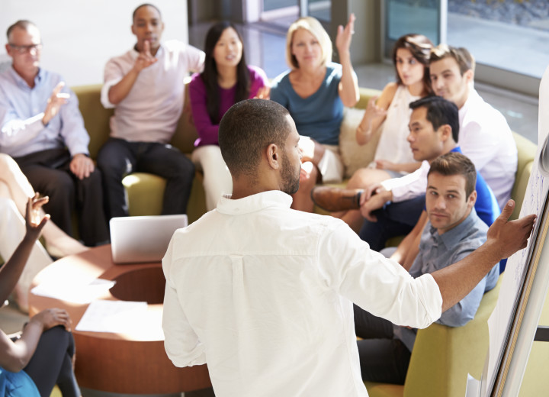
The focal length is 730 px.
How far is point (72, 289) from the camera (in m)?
3.184
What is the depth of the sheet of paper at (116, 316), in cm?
295.3
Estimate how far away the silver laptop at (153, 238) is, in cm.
339.6
